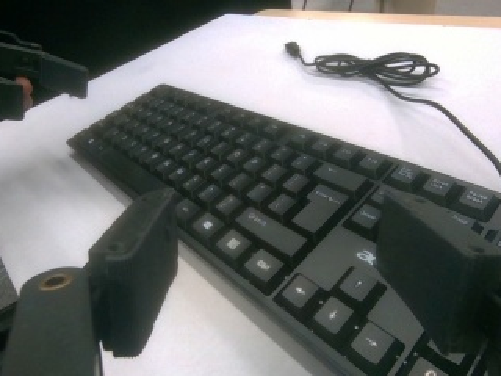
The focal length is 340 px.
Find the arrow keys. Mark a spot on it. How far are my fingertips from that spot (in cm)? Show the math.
Where the fingertips would meet: pixel (273, 208), depth ~ 11.2 cm
Arrow keys: pixel (338, 314), depth ~ 14.9 cm
Ahead = object depth - fingertip depth = 14.9 - 11.2 = 3.7 cm
Right of the fingertips ~ 3.2 cm
Down from the fingertips ~ 4.9 cm
Straight-line distance = sqrt(ahead**2 + right**2 + down**2) = sqrt(3.7**2 + 3.2**2 + 4.9**2) = 6.9 cm
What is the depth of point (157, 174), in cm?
26.5
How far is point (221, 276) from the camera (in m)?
0.20
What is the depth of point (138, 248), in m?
0.07
